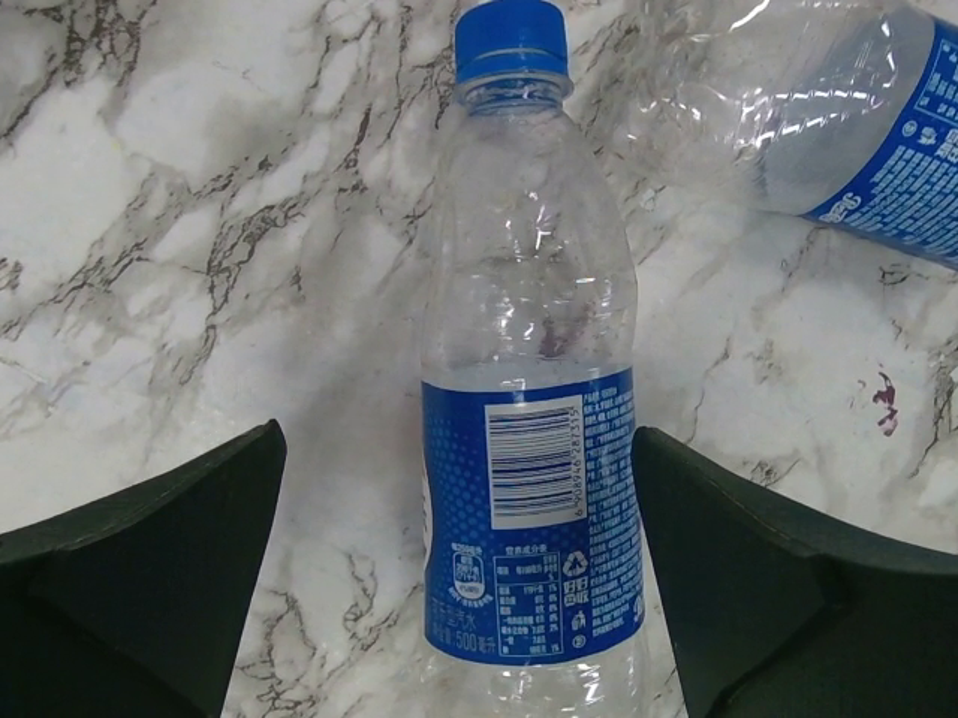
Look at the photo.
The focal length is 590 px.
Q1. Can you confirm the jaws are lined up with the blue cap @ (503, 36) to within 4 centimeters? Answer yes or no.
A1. No.

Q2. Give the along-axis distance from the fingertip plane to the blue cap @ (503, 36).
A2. 3.0 inches.

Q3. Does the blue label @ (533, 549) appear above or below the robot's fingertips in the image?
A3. Below.

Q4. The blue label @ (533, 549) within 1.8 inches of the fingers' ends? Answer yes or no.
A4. Yes.

